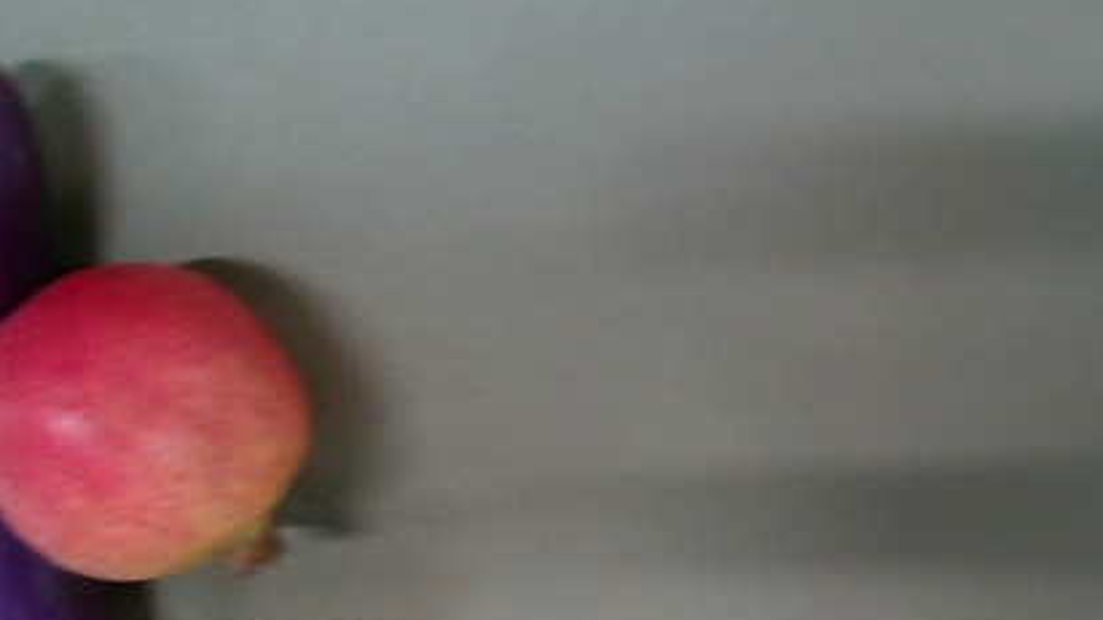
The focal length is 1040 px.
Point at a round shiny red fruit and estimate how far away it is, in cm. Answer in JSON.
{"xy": [135, 420], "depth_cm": 23.6}
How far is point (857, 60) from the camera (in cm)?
24.7
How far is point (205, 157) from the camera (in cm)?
27.5
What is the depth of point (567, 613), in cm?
31.7
